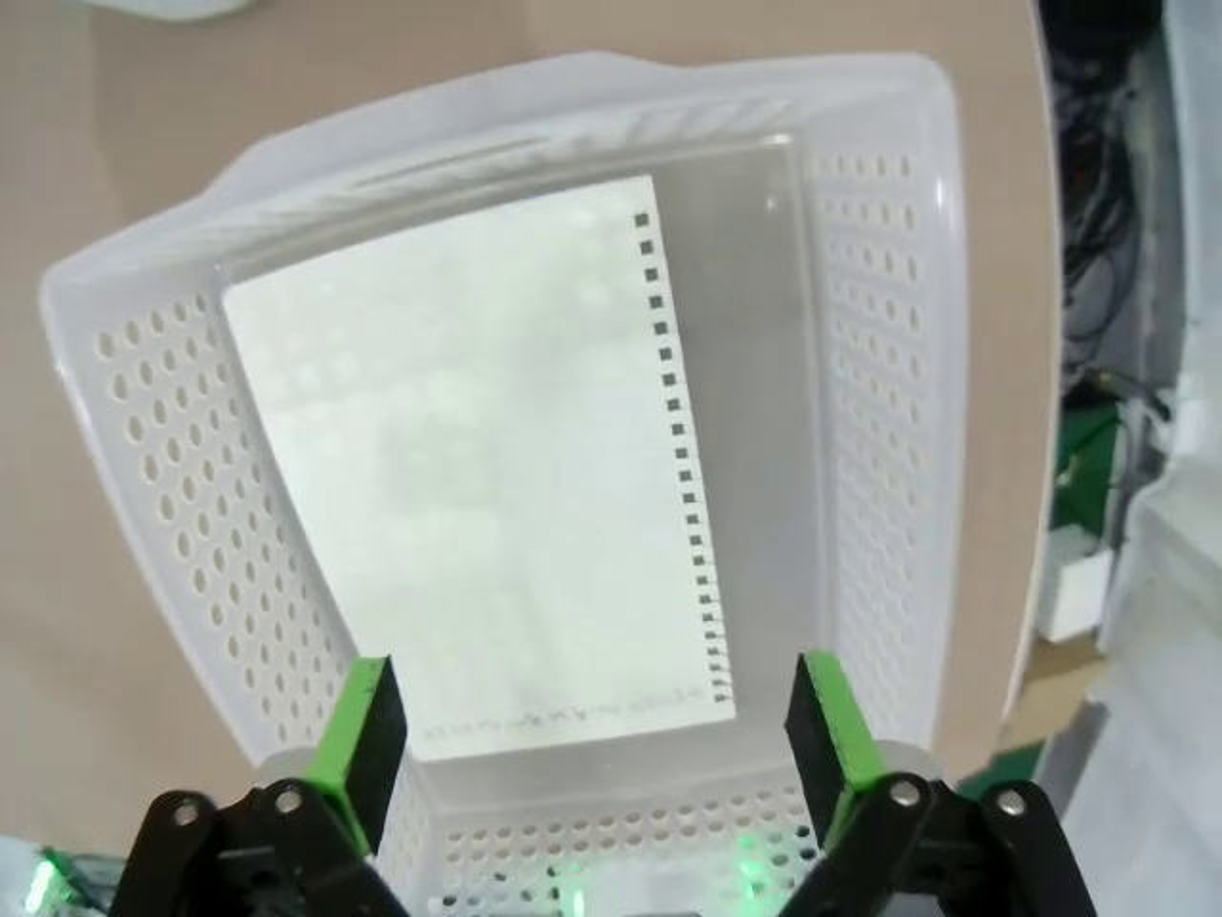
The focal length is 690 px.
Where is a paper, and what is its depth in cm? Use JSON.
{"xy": [478, 478], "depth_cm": 22.7}
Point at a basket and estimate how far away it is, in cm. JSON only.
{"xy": [153, 402], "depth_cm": 16.1}
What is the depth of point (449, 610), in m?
0.248
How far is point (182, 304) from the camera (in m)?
0.176
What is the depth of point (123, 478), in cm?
14.8
